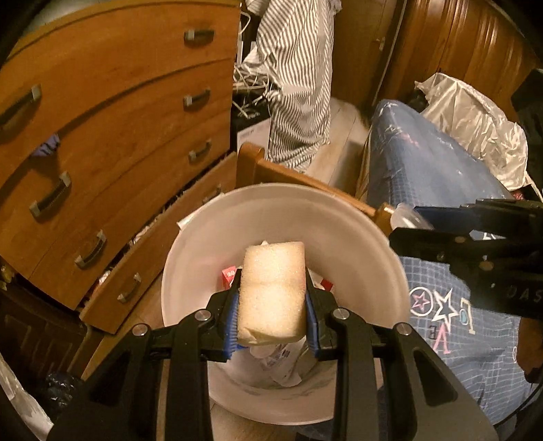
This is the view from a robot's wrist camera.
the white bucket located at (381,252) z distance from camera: 8.3 inches
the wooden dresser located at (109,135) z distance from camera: 11.9 inches
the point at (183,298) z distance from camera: 6.9 inches
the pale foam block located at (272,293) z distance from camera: 3.6 inches
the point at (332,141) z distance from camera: 56.5 inches
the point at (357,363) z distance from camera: 1.9 inches
